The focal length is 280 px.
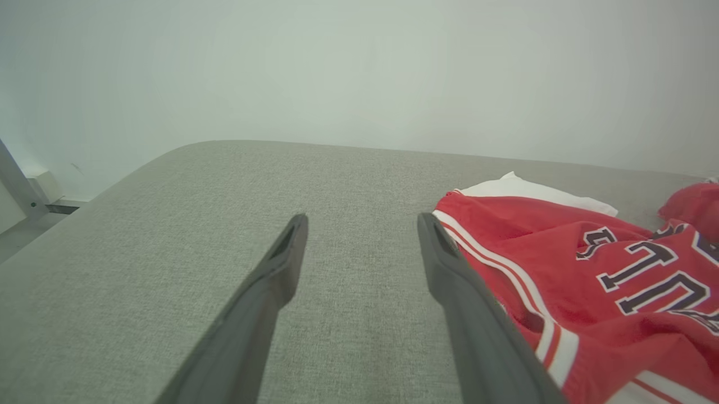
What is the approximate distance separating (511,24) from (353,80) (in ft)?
1.03

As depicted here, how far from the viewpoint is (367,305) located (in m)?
0.20

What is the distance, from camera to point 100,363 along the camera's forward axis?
16.0 centimetres

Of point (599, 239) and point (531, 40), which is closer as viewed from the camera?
point (599, 239)

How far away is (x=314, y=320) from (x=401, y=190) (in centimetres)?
18.7

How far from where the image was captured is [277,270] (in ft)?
0.26

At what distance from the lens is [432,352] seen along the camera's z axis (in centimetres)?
17.8

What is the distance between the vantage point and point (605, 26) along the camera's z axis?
0.48 meters

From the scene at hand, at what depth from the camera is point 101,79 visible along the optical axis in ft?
1.88

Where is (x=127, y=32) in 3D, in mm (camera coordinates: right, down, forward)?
(-472, -368, 524)

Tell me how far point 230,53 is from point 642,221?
0.72 m

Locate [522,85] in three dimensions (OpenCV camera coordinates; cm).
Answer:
(33.2, -26.3, 54.9)

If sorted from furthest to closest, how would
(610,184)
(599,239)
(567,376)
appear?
(610,184) → (599,239) → (567,376)

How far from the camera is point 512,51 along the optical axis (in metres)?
0.52

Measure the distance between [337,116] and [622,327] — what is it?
22.42 inches

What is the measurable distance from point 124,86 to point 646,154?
3.926 feet

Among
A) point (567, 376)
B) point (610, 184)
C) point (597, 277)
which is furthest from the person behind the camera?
point (610, 184)

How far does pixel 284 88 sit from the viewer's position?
57.6 cm

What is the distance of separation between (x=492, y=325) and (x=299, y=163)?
361mm

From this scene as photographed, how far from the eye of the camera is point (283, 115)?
60.7 centimetres

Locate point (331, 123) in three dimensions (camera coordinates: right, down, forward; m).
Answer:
(-0.065, -0.203, 0.612)

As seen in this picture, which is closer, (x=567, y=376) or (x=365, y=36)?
(x=567, y=376)

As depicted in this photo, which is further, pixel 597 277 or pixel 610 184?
pixel 610 184
